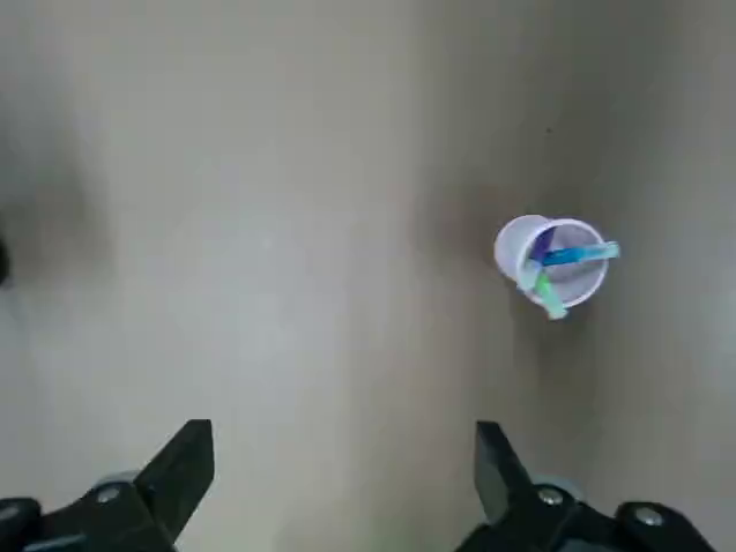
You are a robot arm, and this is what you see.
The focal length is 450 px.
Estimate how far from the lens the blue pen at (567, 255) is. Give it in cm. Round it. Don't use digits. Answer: forty-six centimetres
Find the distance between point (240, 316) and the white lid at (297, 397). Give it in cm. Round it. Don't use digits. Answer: can't see any white lid
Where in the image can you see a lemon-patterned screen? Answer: not in this picture
